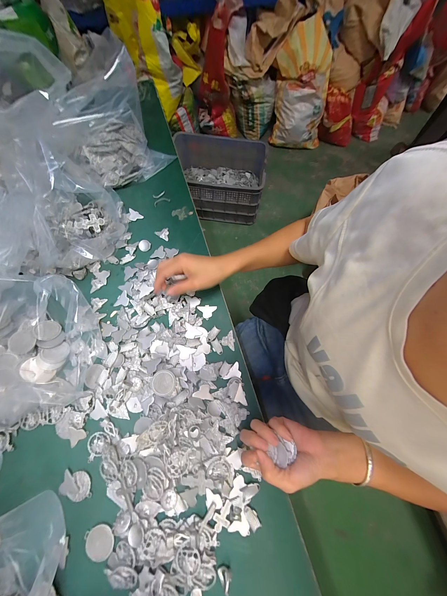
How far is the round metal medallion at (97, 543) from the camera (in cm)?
29.8
